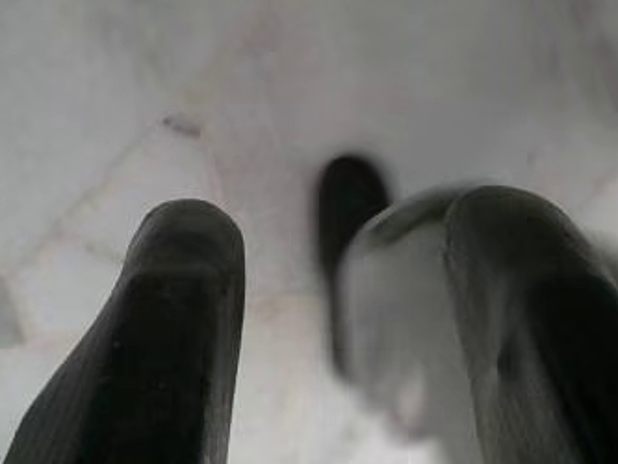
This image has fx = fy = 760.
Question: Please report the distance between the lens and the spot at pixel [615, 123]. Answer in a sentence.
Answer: The range from the camera to the spot at pixel [615, 123] is 631 millimeters.

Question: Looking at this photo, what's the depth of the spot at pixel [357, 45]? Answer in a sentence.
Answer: The spot at pixel [357, 45] is at a depth of 617 millimeters.

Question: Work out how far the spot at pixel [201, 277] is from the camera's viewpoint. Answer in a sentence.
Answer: The distance between the lens and the spot at pixel [201, 277] is 77 millimeters.

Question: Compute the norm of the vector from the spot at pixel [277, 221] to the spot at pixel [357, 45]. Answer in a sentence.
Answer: The straight-line distance between the spot at pixel [277, 221] and the spot at pixel [357, 45] is 160 millimeters.

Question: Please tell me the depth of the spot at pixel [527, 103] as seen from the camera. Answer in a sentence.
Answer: Seen from the camera, the spot at pixel [527, 103] lies at a depth of 627 millimeters.

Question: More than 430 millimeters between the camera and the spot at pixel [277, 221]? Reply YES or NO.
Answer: YES.

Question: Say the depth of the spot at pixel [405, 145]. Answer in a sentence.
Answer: Measured from the camera, the spot at pixel [405, 145] is 632 millimeters away.

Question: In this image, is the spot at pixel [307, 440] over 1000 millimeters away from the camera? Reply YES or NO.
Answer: NO.

